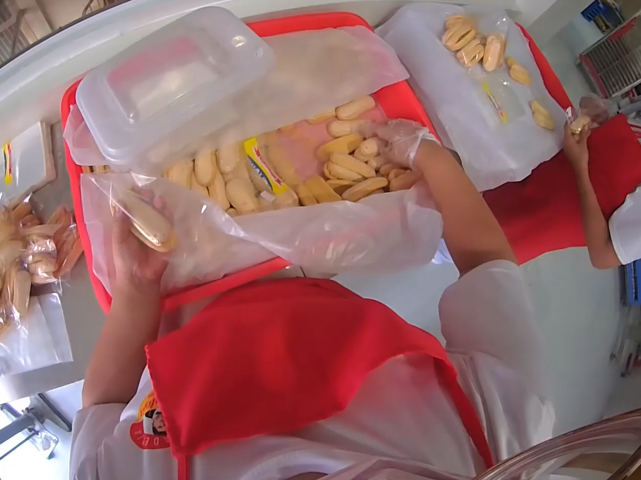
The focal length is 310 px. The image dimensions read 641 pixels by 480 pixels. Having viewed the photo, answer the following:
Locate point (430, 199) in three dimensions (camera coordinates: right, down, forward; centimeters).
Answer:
(17.6, -6.3, 47.8)

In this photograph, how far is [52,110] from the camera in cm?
39.7

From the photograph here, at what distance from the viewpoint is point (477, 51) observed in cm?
58.9

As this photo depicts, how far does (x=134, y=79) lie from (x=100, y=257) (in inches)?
10.49

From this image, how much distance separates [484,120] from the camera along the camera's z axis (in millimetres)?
566

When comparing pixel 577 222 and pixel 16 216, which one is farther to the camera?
pixel 577 222

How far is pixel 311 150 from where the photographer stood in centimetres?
54.5

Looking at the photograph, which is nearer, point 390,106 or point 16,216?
point 16,216

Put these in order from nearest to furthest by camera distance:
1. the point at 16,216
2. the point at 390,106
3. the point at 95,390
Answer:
1. the point at 95,390
2. the point at 16,216
3. the point at 390,106

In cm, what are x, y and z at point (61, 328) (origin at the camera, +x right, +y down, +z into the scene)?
(-45.2, 16.9, 39.9)

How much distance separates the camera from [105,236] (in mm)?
349

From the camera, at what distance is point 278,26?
494 millimetres

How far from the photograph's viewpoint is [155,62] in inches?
13.89

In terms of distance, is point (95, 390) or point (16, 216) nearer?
point (95, 390)

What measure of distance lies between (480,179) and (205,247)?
57.1cm

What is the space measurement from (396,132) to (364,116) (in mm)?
130

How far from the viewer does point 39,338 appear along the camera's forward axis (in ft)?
1.23

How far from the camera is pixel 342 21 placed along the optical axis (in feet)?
1.72

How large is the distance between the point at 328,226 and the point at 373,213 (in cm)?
7.6

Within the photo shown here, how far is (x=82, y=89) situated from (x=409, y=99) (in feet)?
1.76

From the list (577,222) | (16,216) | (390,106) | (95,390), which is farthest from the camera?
(577,222)

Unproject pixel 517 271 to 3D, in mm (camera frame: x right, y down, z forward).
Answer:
(239, 41, 324)

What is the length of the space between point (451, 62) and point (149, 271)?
2.366ft
